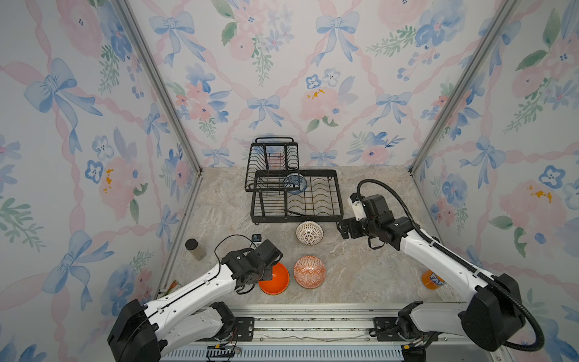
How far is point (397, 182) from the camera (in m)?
1.18
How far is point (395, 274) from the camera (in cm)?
87.7
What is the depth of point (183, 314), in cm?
45.4
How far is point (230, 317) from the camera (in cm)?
66.3
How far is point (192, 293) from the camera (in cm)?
47.4
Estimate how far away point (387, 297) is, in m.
0.83
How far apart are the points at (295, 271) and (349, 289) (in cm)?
21.8
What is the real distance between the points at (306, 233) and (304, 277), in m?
0.19
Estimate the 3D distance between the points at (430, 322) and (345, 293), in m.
0.30
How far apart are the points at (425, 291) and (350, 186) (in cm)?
55.3
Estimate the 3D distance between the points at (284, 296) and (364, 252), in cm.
36.8
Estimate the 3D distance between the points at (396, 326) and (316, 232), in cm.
42.4
